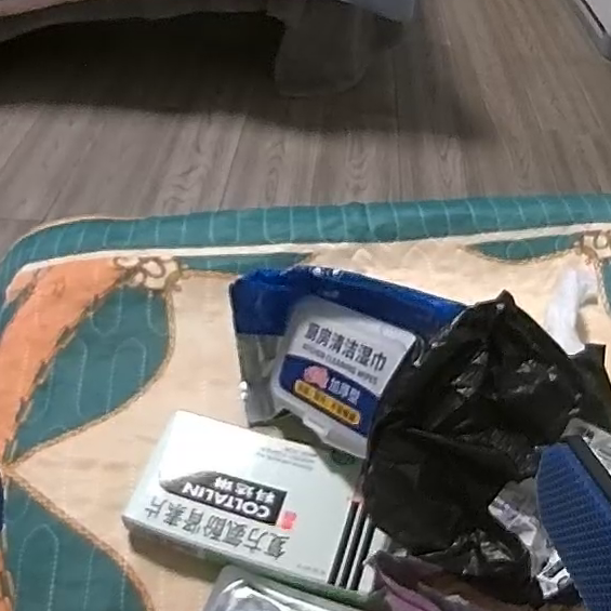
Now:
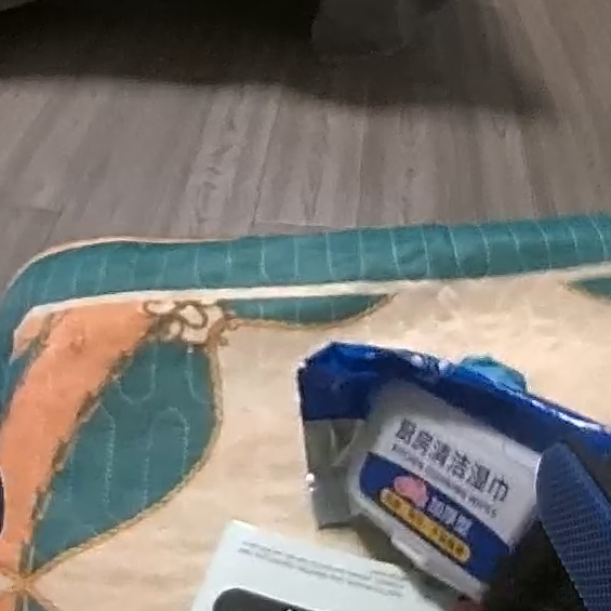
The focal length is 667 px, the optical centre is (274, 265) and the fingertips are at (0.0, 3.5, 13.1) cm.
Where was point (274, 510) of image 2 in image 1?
[213, 412]
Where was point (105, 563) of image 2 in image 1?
[74, 453]
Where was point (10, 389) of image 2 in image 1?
[1, 328]
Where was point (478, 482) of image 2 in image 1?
[364, 359]
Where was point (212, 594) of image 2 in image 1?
[158, 466]
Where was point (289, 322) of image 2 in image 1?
[231, 273]
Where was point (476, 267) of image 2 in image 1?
[386, 234]
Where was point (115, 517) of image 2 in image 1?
[84, 418]
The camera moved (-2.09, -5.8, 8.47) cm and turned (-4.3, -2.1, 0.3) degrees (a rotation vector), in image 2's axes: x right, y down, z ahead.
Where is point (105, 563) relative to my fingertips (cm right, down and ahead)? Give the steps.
Match in image 1: (74, 453)
Lens distortion: too large to triangulate
Depth by eye ≈ 27.7 cm
Right of the camera ≈ -7.8 cm
Down from the camera ≈ 13.7 cm
From the fingertips = (right, down, depth) − fingertips = (-7.8, 13.7, 27.7) − (0.0, 3.5, 13.1) = (-7.8, 10.2, 14.6) cm
Would closing now pinch that exact spot? no
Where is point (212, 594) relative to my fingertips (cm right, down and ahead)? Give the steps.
Match in image 1: (158, 466)
Lens distortion: too large to triangulate
Depth by eye ≈ 25.0 cm
Right of the camera ≈ -2.6 cm
Down from the camera ≈ 13.5 cm
From the fingertips = (right, down, depth) − fingertips = (-2.6, 13.5, 25.0) − (0.0, 3.5, 13.1) = (-2.6, 10.0, 11.9) cm
Would closing now pinch that exact spot? no
